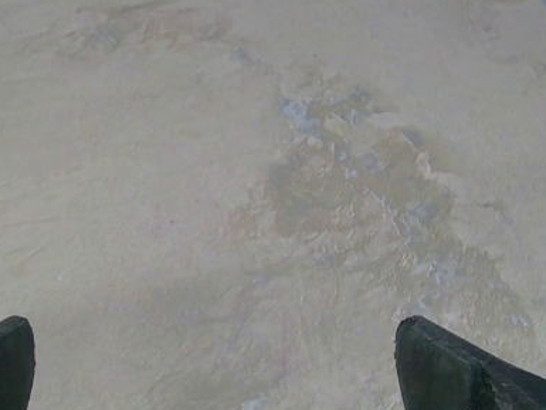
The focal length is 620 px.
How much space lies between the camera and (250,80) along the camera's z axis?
11.65 inches

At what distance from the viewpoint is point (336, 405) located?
207 millimetres

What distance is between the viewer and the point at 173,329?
218 mm

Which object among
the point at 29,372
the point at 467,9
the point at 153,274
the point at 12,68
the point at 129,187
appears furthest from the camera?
the point at 467,9

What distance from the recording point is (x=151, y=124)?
0.28 metres

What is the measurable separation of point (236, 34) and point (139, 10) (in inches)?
2.05

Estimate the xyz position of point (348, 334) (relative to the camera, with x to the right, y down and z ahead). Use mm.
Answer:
(27, 47, 224)

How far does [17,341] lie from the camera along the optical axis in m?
0.13

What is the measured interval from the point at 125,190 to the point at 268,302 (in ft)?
0.25

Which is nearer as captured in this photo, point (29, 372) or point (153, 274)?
point (29, 372)

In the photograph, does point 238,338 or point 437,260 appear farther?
point 437,260

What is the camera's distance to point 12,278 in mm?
224

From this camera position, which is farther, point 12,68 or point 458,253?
point 12,68

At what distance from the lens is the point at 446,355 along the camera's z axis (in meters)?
0.12

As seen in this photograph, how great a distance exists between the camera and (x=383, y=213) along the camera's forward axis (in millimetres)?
257

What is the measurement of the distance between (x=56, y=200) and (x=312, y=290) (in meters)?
0.11

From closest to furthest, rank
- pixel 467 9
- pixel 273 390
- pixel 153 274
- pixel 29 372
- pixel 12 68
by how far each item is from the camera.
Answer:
pixel 29 372
pixel 273 390
pixel 153 274
pixel 12 68
pixel 467 9

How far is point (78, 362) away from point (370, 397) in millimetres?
103

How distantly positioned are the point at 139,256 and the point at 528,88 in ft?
0.66

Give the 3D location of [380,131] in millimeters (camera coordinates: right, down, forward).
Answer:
(47, -32, 284)

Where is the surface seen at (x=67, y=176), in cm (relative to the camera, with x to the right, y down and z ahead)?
(-8.7, -1.2, 25.5)

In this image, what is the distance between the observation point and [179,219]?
246mm

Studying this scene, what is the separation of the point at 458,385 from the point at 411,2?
0.882ft
